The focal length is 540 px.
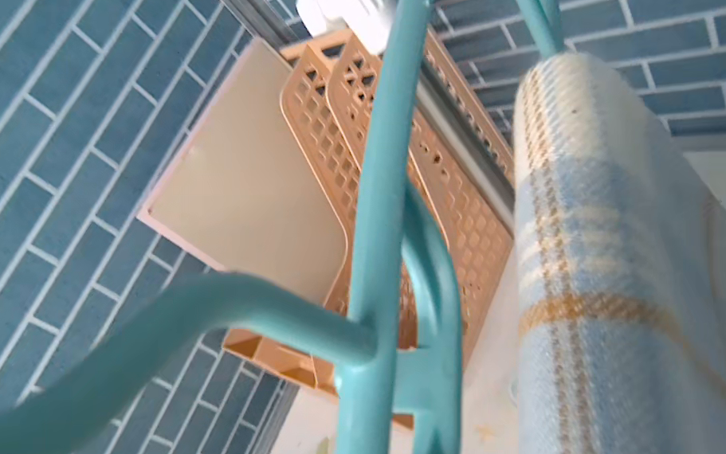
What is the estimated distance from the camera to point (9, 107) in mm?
549

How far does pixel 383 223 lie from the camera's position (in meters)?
0.084

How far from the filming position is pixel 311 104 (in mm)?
629

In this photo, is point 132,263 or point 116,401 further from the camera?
point 132,263

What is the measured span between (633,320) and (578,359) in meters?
0.017

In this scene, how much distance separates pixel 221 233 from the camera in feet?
2.013

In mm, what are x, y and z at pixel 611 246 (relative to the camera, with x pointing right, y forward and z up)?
(68, 152, -5)

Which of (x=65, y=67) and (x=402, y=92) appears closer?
(x=402, y=92)

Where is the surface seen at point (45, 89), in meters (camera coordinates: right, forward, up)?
(-0.346, 0.572, 0.138)

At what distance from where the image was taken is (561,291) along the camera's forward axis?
5.94 inches

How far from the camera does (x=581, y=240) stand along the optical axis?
155 mm

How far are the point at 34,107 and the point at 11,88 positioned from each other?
2.7 centimetres

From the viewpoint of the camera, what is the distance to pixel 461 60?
26.66 inches

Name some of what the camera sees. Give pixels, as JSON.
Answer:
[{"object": "hanger", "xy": [376, 300]}, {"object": "scarf", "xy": [637, 381]}]

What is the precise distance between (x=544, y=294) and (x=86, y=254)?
588 mm

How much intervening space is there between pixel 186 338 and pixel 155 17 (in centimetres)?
68.2

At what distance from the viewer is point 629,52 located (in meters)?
0.563

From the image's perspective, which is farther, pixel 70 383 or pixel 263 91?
pixel 263 91
